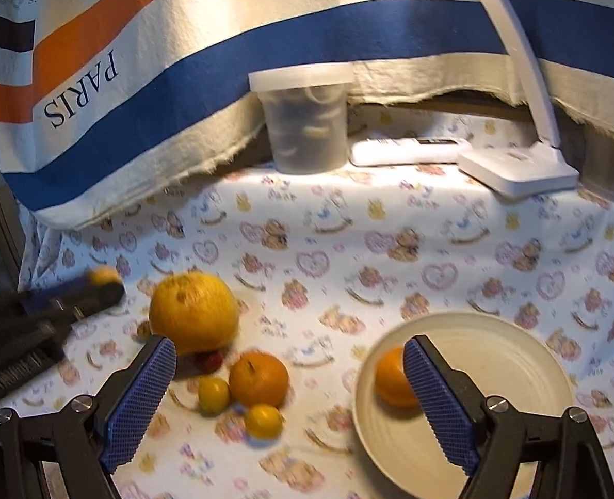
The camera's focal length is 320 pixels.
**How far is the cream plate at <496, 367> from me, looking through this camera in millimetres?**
237 mm

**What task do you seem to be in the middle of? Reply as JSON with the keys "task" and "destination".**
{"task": "moving fruit", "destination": "plate"}

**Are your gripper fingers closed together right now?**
No, they're open.

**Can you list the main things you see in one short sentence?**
I see several round fruits, a cream plate, a clear plastic tub, a white handheld device, a white lamp-like stand, a striped cloth and a patterned cloth.

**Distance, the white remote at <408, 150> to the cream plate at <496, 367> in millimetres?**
227 mm

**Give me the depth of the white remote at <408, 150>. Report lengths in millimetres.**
301 mm

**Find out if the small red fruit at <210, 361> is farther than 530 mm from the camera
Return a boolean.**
False

